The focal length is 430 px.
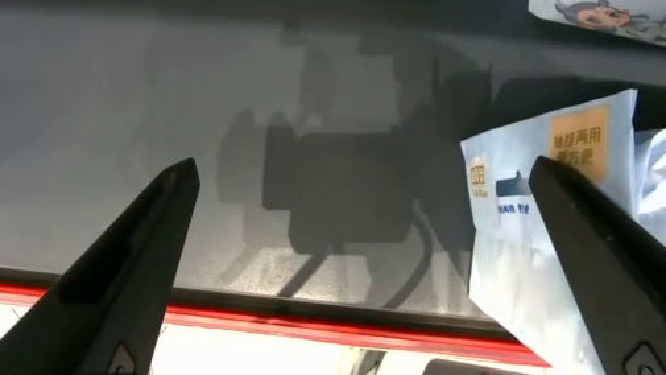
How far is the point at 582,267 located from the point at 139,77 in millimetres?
200

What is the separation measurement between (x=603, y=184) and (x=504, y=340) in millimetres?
121

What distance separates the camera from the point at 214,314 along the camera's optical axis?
0.206 meters

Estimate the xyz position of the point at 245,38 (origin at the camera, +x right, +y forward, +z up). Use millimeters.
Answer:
(-42, 208, 71)

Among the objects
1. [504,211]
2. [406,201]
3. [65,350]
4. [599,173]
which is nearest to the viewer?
[65,350]

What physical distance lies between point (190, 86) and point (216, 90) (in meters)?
0.013

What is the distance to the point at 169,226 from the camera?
110 mm

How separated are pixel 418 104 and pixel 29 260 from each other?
201 millimetres

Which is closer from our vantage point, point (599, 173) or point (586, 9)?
point (599, 173)

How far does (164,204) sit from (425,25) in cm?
15.4

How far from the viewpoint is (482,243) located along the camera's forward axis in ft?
0.607

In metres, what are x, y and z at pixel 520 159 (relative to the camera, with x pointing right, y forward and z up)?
(0.063, 0.145, 0.009)

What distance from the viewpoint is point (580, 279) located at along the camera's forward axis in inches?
3.99

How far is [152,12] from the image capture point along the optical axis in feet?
0.688

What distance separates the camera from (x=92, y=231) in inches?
8.09

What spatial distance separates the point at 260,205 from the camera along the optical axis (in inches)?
8.06

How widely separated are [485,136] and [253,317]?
13.3cm

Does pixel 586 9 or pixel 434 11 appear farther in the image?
pixel 434 11

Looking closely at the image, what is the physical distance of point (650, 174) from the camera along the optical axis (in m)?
0.100

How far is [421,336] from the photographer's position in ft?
0.661

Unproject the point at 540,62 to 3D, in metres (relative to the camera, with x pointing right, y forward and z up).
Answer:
(0.098, 0.203, 0.059)

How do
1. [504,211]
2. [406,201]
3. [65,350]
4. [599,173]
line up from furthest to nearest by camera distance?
1. [406,201]
2. [504,211]
3. [599,173]
4. [65,350]

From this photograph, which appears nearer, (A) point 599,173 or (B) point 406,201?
(A) point 599,173
